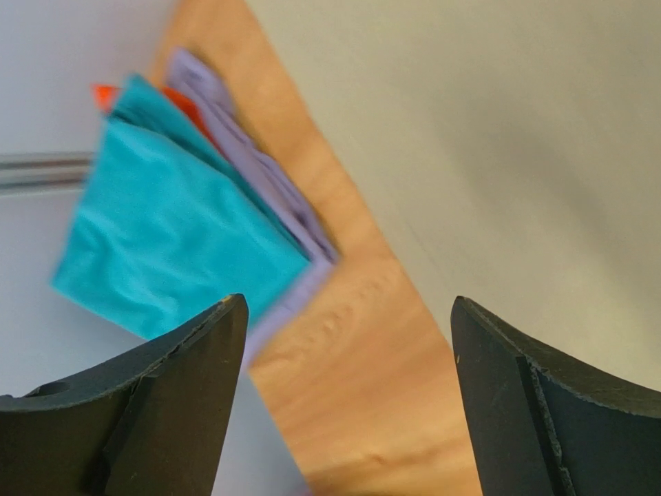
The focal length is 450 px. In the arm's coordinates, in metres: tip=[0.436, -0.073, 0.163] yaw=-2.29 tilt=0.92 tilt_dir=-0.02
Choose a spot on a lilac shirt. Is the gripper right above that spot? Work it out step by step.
Lilac shirt: pixel (193, 80)
Where the gripper would land: (517, 242)
Offset right in the image ≈ -0.281 m
Offset up in the image ≈ 0.111 m
Image right, in the arm's axes = (cos(yaw), sin(yaw)) = (cos(-2.29), sin(-2.29)) = (-0.659, -0.752)
Image up, in the arm's axes = (-sin(yaw), cos(yaw)) = (0.752, -0.659)
Move = offset right * image right + offset up * image up = -0.281 * (-0.659, -0.752) + 0.111 * (0.752, -0.659) = (0.269, 0.138) m
New position = tip + move = (0.436, -0.073) + (0.269, 0.138) = (0.705, 0.065) m
Length of the move = sqrt(0.269^2 + 0.138^2) = 0.302 m
Lined up (within 0.02 m)? 0.302 >= 0.02, so no
